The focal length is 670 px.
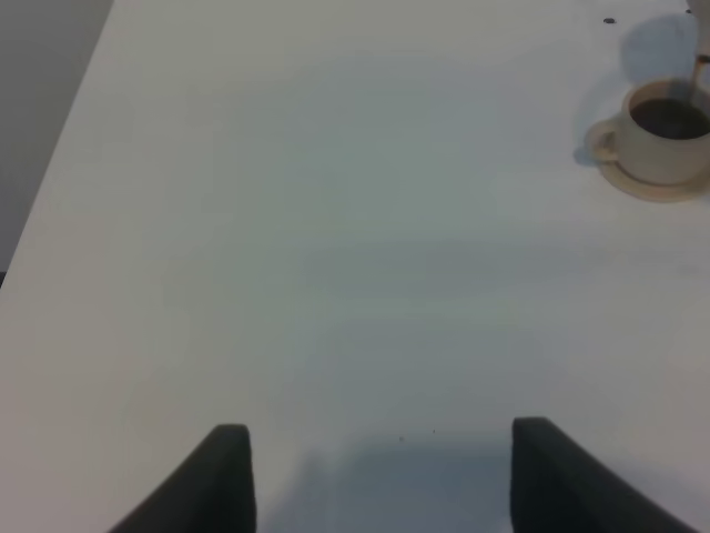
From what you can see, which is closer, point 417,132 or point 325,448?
point 325,448

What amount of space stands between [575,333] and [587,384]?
0.091ft

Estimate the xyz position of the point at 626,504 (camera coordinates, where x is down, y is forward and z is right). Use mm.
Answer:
(30, 88, 35)

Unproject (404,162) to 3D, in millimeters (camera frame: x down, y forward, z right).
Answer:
(-66, 410, 26)

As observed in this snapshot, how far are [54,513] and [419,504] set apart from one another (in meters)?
0.164

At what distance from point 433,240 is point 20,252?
239 mm

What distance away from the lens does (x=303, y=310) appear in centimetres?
35.6

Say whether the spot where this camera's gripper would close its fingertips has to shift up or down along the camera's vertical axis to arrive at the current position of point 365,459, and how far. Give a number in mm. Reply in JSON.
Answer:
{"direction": "down", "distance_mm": 56}

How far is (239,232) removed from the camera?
0.389 meters

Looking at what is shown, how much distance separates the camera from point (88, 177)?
42.4 centimetres

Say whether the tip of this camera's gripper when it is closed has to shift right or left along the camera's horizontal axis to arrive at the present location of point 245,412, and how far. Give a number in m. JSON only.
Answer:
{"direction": "left", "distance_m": 0.059}

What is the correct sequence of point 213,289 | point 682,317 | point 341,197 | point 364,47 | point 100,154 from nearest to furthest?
point 682,317 < point 213,289 < point 341,197 < point 100,154 < point 364,47

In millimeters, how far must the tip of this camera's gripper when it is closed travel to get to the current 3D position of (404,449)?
193

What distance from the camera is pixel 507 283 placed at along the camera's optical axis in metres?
0.355

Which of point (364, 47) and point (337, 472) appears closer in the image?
point (337, 472)

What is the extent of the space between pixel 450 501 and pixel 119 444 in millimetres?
157

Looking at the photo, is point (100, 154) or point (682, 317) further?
point (100, 154)

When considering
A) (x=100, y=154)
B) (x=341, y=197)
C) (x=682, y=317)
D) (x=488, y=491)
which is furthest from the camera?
(x=100, y=154)

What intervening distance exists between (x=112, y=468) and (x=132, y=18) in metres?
0.351

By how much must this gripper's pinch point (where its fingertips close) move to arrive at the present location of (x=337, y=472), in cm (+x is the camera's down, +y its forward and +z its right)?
(6.1, 18.1, -1.4)

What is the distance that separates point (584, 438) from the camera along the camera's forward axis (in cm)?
30.5

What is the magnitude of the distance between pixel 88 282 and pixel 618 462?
28.7cm

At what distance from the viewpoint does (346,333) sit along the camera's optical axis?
34.5 centimetres

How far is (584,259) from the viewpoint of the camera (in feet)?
1.183

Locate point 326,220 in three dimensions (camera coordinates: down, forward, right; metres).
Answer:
(-0.029, 0.389, -0.020)

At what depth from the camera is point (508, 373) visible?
326 millimetres

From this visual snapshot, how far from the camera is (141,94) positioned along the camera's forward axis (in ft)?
1.521
